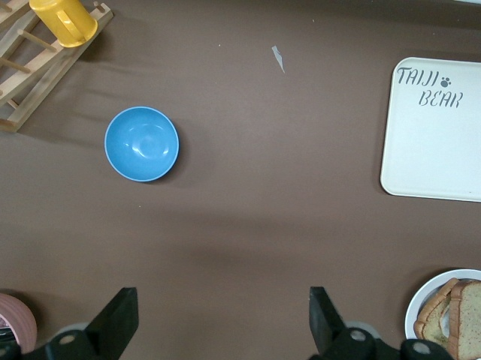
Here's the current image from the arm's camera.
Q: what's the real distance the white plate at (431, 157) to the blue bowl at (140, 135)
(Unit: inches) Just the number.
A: 22.3
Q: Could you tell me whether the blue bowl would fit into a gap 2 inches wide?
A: no
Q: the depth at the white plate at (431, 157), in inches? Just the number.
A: 22.3
